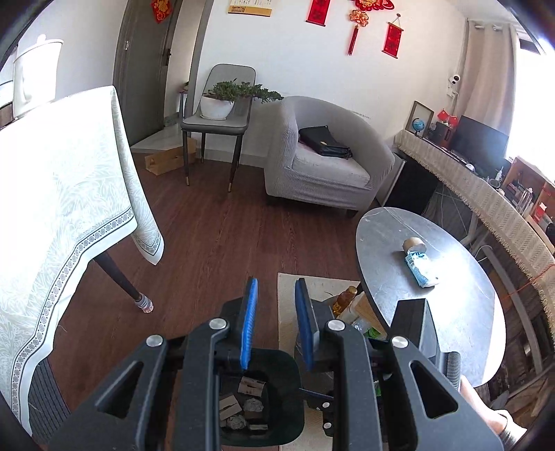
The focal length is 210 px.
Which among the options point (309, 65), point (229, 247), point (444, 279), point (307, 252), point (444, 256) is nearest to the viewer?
point (444, 279)

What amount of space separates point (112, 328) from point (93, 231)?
20.55 inches

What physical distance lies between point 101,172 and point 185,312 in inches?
23.27

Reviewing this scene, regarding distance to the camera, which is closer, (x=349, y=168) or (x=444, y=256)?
(x=444, y=256)

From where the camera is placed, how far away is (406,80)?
3.892ft

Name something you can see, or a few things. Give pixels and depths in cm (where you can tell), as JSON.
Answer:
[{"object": "grey armchair", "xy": [326, 166], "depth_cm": 110.2}, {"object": "tape roll", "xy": [413, 244], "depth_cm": 33.8}, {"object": "round grey table", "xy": [450, 312]}, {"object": "blue-white wrapper", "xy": [421, 270], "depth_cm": 30.4}, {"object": "clothed dining table", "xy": [51, 207]}]

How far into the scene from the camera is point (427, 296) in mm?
283

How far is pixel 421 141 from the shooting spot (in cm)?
124.0

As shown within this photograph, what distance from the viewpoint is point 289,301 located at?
0.83 metres

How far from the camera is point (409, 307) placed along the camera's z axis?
146mm

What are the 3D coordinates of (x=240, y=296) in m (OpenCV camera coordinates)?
(-0.139, 0.261, 0.808)

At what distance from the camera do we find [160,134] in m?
2.08

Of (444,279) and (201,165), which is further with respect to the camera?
(201,165)

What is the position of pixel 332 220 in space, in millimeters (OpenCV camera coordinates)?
(373, -60, 1359)

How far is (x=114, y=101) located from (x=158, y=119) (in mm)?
2452

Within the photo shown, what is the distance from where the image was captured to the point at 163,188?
4.124ft

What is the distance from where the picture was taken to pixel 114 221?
31.2cm

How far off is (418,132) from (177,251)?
6.536 feet
